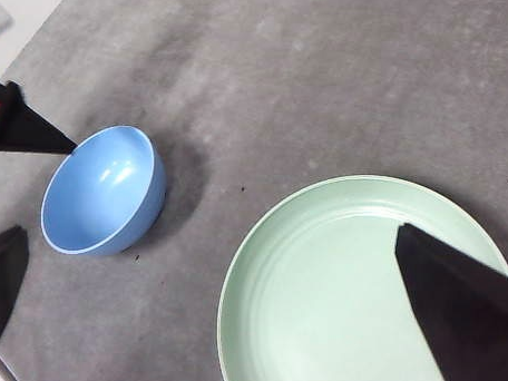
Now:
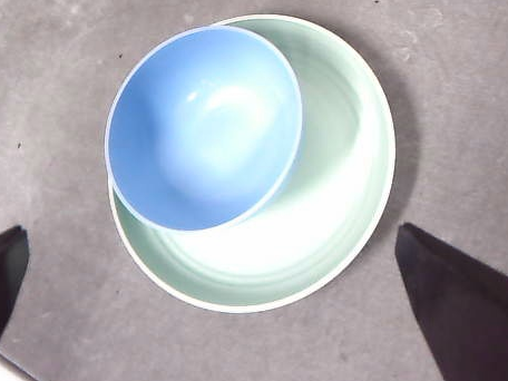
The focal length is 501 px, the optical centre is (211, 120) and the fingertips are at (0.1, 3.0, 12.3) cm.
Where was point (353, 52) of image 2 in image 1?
[483, 233]
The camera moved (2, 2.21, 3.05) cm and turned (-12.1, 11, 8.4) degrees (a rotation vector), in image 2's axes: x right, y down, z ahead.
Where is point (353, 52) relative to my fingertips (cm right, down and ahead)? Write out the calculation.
Same point in image 1: (483, 233)
Lens distortion: small
With the camera's turn undone = (483, 233) rotated by (12.1, -11, -8.4) degrees = (370, 91)
Disparity in y = 91 - 52 = 39 px
Pixels from centre = 91 - 120 = -29 px
Depth = (focal length * move down - pixels from centre * move ahead) / disparity = (501 * 2.21 - (-29) * 3.05) / 39 = (1107.21 - (-88.45)) / 39 = 1195.66 / 39 = 30.7 cm
Right of the camera = (x - centre x) * depth / focal length = (353 - 211) * 30.7 / 501 = 8.7 cm
Down from the camera = (y - centre y) * depth / focal length = (52 - 120) * 30.7 / 501 = -4.2 cm
From the fingertips = (right, down, depth) - fingertips = (8.7, -4.2, 30.7) - (0.1, 3.0, 12.3) = (8.6, -7.2, 18.4) cm
If I closed now, would that point be between the fingertips? no
